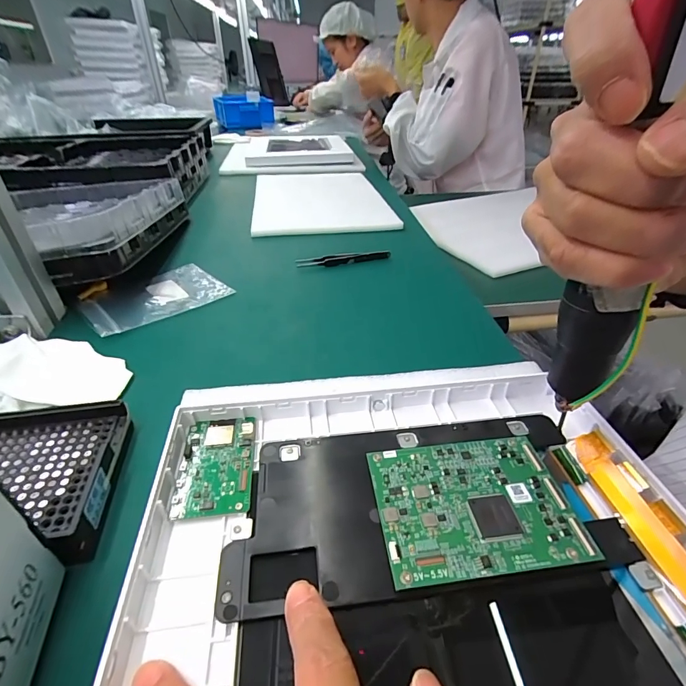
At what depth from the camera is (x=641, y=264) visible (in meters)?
0.15

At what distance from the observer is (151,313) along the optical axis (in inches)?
14.72

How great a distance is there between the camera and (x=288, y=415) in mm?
252

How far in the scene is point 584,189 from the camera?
5.69 inches

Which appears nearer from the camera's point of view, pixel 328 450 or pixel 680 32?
pixel 680 32

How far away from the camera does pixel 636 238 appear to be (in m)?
0.14

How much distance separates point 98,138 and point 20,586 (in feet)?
2.96

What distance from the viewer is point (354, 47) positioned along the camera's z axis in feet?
5.83

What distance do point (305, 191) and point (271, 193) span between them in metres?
0.08

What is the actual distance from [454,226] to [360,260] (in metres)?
0.27

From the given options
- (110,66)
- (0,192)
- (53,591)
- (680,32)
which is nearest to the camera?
(680,32)

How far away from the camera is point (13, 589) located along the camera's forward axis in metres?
0.15

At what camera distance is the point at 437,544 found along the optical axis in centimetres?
17.6

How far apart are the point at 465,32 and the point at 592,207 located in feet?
3.08

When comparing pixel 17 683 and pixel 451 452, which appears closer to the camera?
pixel 17 683

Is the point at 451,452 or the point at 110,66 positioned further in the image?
the point at 110,66

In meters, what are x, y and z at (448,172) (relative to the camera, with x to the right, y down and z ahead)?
(0.252, -0.406, 0.925)

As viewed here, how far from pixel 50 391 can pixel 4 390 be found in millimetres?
27

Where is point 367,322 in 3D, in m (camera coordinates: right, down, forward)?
(0.030, -0.025, 0.479)

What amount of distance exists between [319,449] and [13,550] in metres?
0.14

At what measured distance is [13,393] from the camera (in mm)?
268

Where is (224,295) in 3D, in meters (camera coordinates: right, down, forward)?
(-0.123, -0.049, 0.402)

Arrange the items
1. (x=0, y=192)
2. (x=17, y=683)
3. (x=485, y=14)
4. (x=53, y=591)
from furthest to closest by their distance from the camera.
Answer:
(x=485, y=14), (x=0, y=192), (x=53, y=591), (x=17, y=683)
